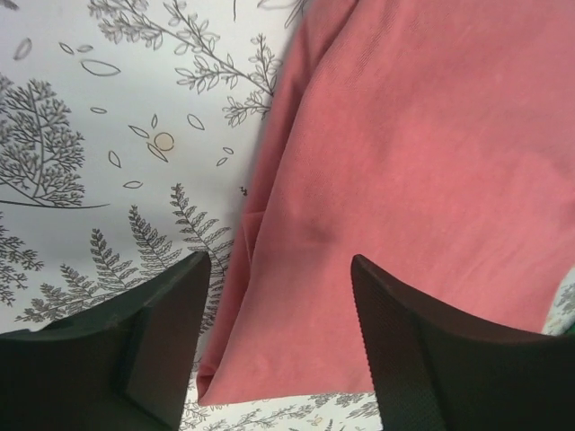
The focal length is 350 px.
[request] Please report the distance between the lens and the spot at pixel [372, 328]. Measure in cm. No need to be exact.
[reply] 12
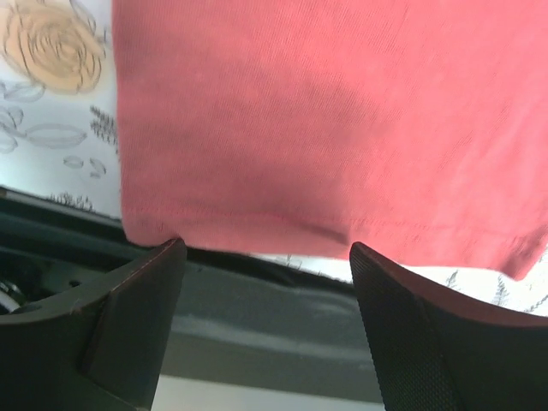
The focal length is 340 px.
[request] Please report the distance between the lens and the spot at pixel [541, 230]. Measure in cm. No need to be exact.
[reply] 16
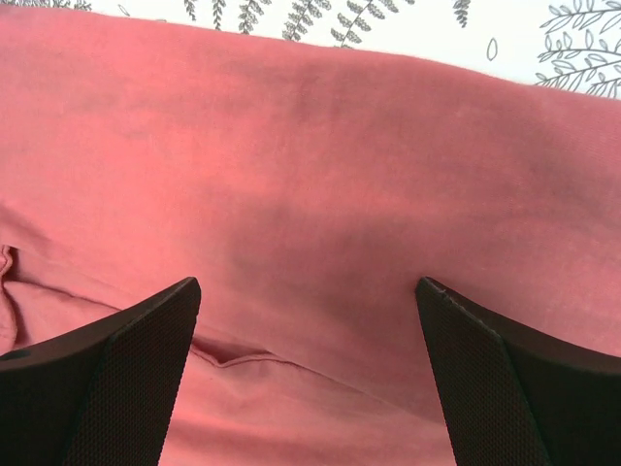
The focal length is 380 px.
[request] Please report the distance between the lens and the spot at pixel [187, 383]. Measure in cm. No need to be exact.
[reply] 21
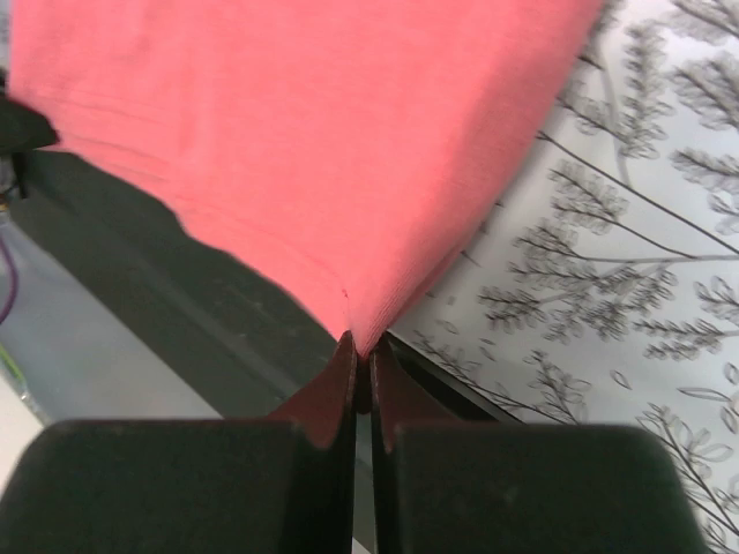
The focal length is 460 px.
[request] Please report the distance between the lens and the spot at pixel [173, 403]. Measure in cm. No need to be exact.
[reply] 32
